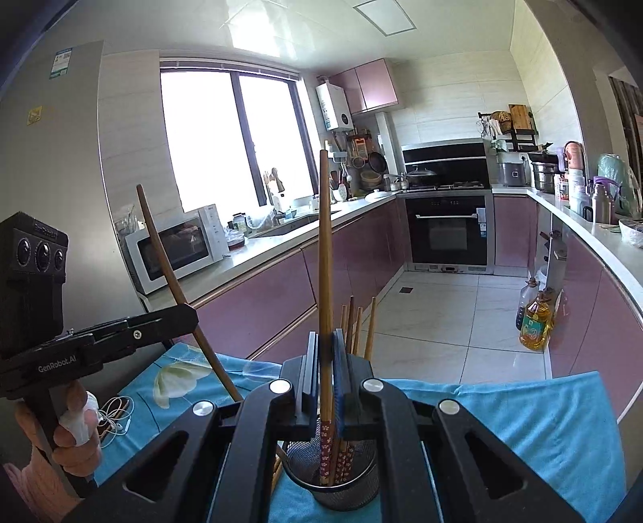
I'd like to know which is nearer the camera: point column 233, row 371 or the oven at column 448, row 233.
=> Point column 233, row 371
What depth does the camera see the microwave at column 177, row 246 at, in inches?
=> 34.0 inches
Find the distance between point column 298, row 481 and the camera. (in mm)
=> 153 millimeters
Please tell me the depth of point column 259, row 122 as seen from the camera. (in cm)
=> 174.3 centimeters
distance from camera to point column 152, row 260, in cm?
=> 79.8 centimeters
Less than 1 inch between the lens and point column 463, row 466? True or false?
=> False
